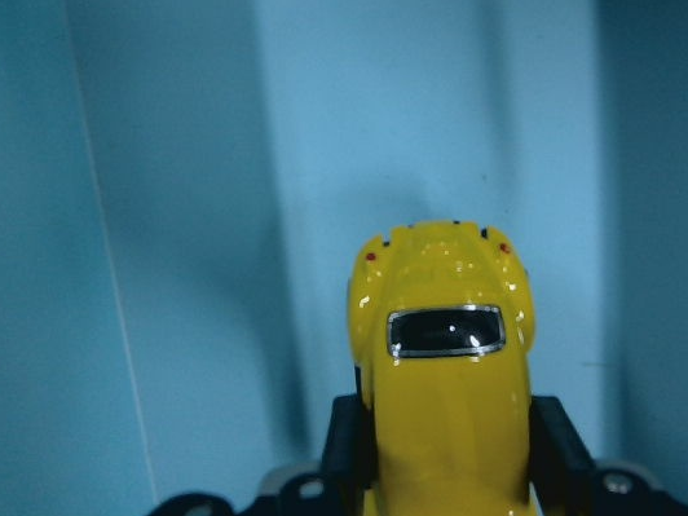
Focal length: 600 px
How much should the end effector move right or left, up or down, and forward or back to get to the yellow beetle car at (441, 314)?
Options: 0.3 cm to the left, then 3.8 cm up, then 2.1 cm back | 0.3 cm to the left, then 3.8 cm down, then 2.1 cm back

0.3 cm to the left, then 3.8 cm up, then 2.1 cm back

